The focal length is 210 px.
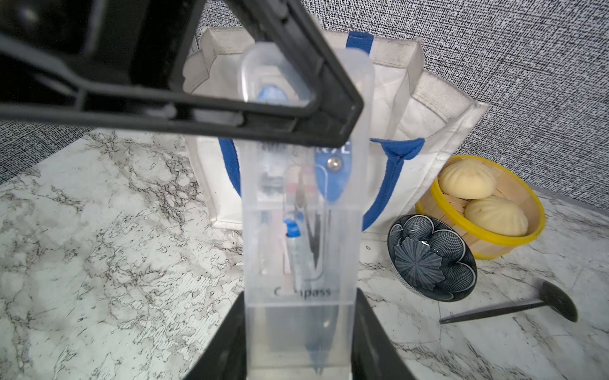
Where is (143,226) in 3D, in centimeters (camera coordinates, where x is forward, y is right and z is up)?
(35.9, -27.8, -5.9)

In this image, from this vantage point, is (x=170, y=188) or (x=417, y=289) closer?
(x=417, y=289)

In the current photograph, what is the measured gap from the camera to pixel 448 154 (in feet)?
0.770

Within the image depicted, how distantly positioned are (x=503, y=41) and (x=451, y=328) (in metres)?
0.422

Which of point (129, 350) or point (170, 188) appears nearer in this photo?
point (129, 350)

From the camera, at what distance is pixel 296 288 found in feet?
0.268

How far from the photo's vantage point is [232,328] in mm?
75

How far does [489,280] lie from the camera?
351 mm

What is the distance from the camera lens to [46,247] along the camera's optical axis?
1.075ft

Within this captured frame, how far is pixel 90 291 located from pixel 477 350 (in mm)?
538

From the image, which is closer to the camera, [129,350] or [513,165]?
[129,350]

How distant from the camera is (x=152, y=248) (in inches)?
13.37

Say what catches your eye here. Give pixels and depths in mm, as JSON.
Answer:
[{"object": "dark patterned bowl", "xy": [432, 257], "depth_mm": 344}, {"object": "black spoon", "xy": [508, 308], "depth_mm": 324}, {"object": "canvas bag", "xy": [412, 108], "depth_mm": 266}]

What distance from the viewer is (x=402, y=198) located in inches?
12.07

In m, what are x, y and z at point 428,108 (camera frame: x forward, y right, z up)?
(0.243, 0.139, 0.085)

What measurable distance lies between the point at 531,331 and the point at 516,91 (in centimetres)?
35.3

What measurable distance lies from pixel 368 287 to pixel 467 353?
13.8 centimetres

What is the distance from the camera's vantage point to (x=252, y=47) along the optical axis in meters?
0.064
